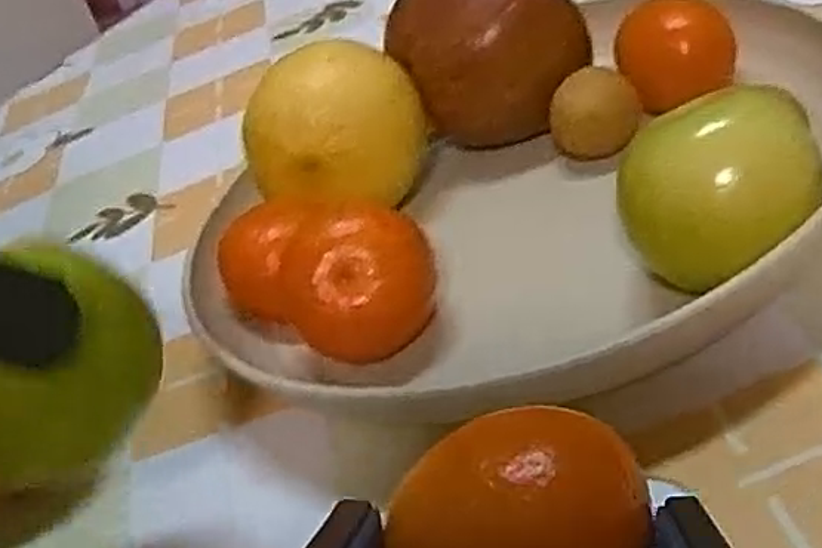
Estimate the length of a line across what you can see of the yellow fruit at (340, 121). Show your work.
Actual size: about 5.4 cm
Endpoints: (243, 115), (428, 127)
Size in the image = sqrt((428 - 243)^2 + (127 - 115)^2) = 185 px
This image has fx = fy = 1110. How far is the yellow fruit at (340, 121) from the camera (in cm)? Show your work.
Depth = focal length * actual size / size in the image = 1110 * 5.4 / 185 = 32.4 cm
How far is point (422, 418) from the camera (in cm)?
23.0
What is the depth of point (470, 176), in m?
0.34
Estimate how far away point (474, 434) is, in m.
0.15
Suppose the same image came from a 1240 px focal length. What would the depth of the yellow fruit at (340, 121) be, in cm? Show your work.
Depth = focal length * actual size / size in the image = 1240 * 5.4 / 185 = 36.2 cm
